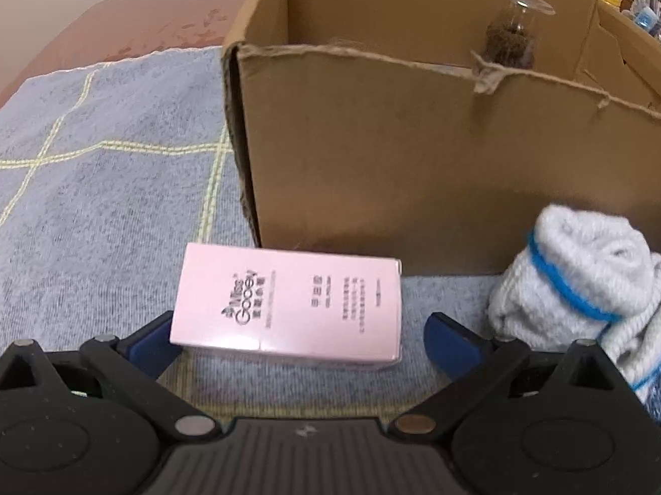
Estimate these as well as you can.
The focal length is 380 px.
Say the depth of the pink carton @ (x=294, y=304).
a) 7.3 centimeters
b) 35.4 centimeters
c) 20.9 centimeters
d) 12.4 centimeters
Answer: d) 12.4 centimeters
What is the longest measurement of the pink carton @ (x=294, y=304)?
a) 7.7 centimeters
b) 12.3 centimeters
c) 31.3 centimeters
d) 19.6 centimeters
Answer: a) 7.7 centimeters
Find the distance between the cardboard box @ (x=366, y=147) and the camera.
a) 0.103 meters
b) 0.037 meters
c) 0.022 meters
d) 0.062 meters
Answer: a) 0.103 meters
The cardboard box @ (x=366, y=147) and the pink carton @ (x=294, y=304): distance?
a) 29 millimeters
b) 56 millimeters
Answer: b) 56 millimeters
